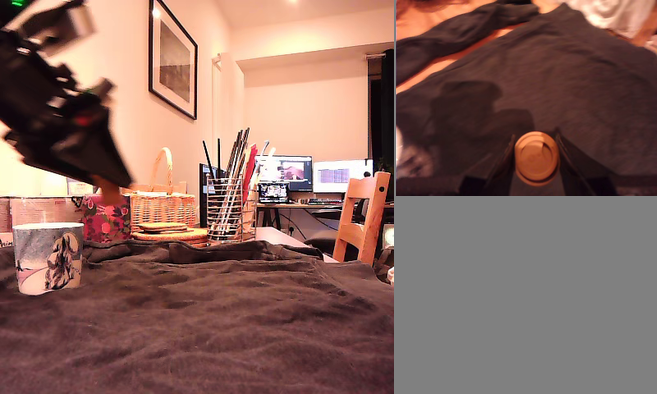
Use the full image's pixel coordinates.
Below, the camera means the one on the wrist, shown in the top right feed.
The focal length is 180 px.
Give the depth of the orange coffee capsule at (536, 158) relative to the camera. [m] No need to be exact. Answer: 0.10 meters or so.
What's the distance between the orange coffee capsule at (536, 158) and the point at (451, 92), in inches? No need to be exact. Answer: Just about 9 inches.
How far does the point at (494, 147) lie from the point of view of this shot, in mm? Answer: About 248 millimeters.
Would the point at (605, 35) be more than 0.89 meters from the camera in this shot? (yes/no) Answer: No
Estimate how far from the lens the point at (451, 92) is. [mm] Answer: That's 296 millimeters.
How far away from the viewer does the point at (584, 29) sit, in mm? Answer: The point at (584, 29) sits about 366 millimeters away.
